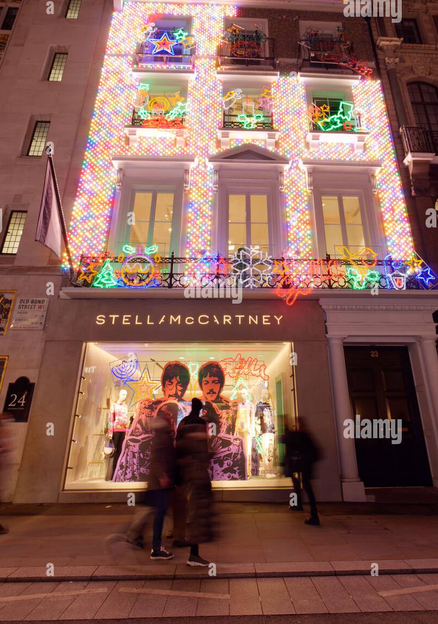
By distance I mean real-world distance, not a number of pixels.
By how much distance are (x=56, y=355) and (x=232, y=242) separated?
237 inches

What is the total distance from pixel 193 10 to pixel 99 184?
31.2 feet

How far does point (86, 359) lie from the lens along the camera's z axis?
9.31m

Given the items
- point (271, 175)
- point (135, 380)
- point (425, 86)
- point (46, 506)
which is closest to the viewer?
point (46, 506)

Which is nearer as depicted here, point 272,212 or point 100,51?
point 272,212

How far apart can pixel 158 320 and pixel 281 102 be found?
31.0 ft

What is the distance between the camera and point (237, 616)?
3.54m

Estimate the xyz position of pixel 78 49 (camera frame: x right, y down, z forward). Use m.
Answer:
(-5.35, -10.00, 13.10)

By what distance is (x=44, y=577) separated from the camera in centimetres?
433

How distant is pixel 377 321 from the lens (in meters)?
9.64

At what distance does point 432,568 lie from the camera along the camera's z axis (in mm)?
4678

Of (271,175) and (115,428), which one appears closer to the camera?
(115,428)

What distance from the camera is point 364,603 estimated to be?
12.6 feet

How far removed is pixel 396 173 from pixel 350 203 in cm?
192

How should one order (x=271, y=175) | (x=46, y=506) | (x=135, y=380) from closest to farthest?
1. (x=46, y=506)
2. (x=135, y=380)
3. (x=271, y=175)

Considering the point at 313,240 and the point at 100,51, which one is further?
the point at 100,51

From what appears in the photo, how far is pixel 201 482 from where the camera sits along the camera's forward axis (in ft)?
15.8

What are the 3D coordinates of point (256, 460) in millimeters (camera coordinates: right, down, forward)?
(973, 3912, 9092)

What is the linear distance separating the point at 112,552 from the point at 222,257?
7.28 metres

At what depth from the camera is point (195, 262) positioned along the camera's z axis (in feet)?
33.0

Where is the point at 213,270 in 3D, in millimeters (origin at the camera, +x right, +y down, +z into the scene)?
(-155, -1210, 10023)

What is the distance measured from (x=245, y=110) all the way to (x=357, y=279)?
7.53m

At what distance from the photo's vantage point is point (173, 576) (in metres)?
4.41
